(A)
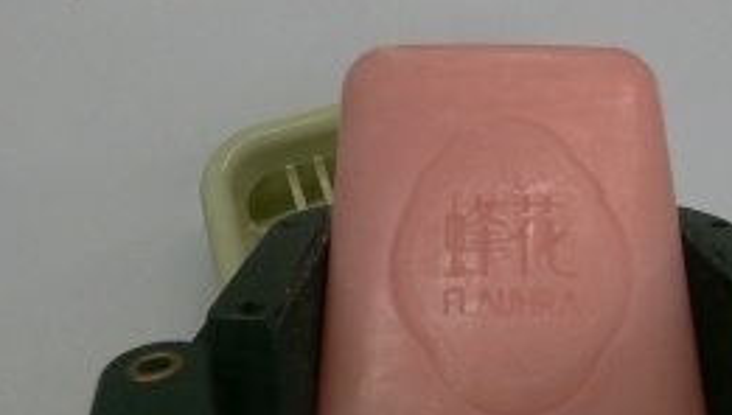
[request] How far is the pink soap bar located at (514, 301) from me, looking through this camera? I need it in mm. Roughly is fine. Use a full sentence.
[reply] In this image, the depth of the pink soap bar located at (514, 301) is roughly 72 millimeters.
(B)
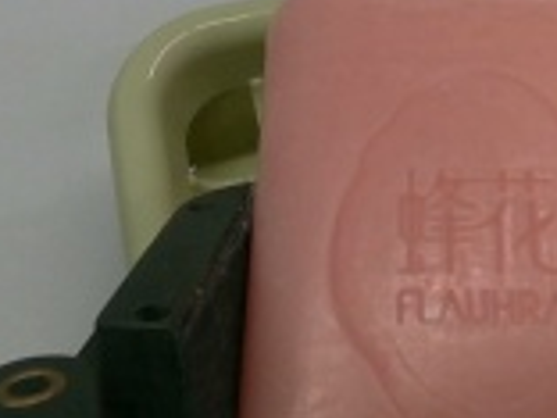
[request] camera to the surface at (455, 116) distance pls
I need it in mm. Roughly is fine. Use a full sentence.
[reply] The surface at (455, 116) sits 76 millimeters from the camera.
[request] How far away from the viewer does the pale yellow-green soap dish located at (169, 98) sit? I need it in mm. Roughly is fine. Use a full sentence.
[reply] The distance from the camera to the pale yellow-green soap dish located at (169, 98) is 132 millimeters.
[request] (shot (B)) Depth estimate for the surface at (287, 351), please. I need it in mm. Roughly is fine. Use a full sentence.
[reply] The depth at the surface at (287, 351) is 73 millimeters.
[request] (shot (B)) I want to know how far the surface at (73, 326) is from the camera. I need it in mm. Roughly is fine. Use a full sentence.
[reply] Looking through the camera, the surface at (73, 326) is about 147 millimeters away.
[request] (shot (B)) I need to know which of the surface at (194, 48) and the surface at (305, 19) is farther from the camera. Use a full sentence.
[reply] Ranking the surface at (194, 48) and the surface at (305, 19) by depth, the farther comes out as the surface at (194, 48).
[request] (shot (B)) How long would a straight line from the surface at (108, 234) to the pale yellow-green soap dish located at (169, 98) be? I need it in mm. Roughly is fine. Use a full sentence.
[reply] The real-world distance between the surface at (108, 234) and the pale yellow-green soap dish located at (169, 98) is approximately 36 millimeters.
